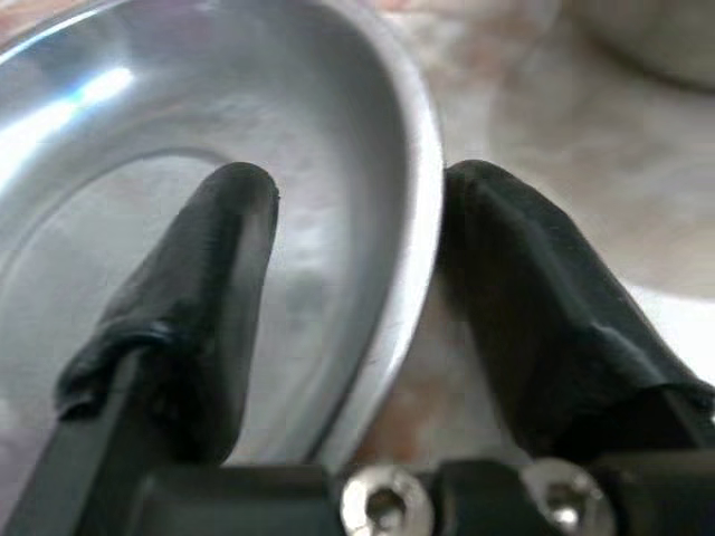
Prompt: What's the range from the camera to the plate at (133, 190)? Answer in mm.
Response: Roughly 144 mm.

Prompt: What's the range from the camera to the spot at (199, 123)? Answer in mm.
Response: Roughly 147 mm.

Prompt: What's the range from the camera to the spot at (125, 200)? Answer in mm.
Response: Roughly 143 mm.

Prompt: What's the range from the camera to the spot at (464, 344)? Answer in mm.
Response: Roughly 85 mm.

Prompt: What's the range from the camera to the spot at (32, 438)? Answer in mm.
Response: Roughly 107 mm.

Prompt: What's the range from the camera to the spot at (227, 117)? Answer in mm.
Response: Roughly 143 mm.

